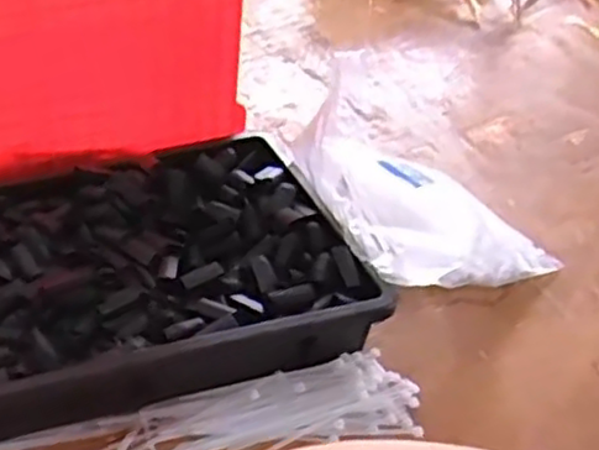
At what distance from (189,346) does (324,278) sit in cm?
12.1

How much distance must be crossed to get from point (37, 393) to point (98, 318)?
0.298 feet

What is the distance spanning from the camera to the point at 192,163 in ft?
2.24

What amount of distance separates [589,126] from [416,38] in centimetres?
25.8

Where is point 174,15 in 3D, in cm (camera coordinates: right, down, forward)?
(-10.6, -17.2, 66.6)

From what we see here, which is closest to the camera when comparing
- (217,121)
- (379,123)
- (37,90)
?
(37,90)

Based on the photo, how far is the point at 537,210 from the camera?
78.0 centimetres

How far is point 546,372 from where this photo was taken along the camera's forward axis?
627 mm

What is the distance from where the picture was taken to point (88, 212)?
656mm

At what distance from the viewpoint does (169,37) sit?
0.68m

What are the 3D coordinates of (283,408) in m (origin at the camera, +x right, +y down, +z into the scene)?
(-0.013, 0.127, 0.555)

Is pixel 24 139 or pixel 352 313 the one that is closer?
pixel 352 313

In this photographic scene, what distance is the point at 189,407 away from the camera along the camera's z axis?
1.798 ft

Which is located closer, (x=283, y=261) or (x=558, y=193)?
(x=283, y=261)

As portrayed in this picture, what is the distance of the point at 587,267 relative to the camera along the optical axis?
72.9cm

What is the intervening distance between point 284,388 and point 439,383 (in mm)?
116

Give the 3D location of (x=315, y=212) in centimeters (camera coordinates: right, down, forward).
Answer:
(0.8, -0.9, 65.7)

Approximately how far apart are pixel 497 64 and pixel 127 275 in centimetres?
55.7

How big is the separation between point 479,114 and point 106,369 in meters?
0.55

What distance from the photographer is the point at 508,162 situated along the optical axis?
839mm

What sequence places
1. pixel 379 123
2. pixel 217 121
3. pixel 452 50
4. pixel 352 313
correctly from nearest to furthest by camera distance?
pixel 352 313
pixel 217 121
pixel 379 123
pixel 452 50

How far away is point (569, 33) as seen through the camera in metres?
1.06

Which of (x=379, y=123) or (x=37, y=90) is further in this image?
(x=379, y=123)
